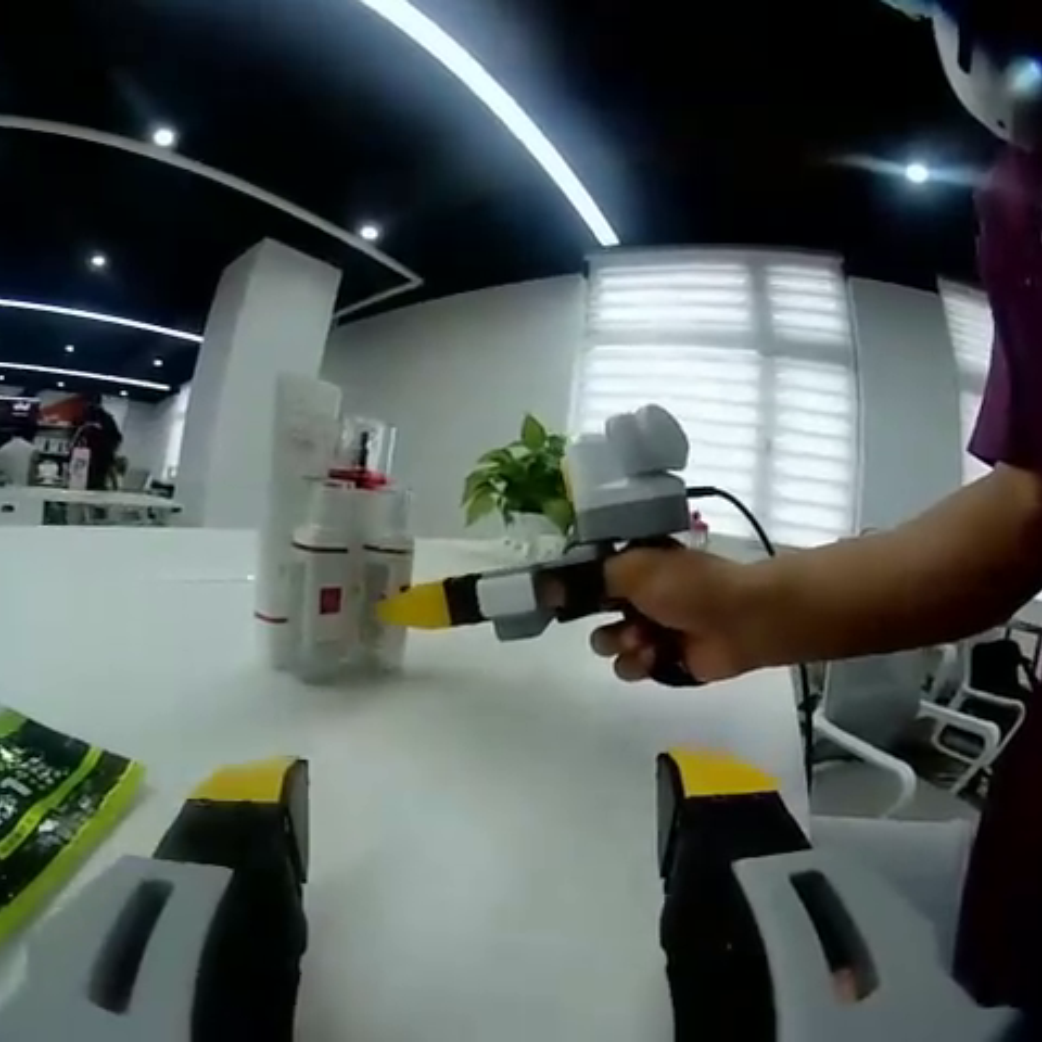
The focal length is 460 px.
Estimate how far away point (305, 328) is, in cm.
264.6
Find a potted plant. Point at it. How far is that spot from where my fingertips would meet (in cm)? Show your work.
Where the fingertips would meet: pixel (466, 726), depth ≈ 12.4 cm
Potted plant: pixel (515, 483), depth ≈ 112.7 cm
Ahead = object depth - fingertip depth = 112.7 - 12.4 = 100.3 cm
Right of the fingertips ≈ 10.2 cm
Down from the fingertips ≈ -21.4 cm
Straight-line distance = √(ahead² + right² + down²) = √(100.3² + 10.2² + (-21.4)²) = 103.1 cm
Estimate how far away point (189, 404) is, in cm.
257.4
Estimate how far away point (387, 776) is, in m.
0.17
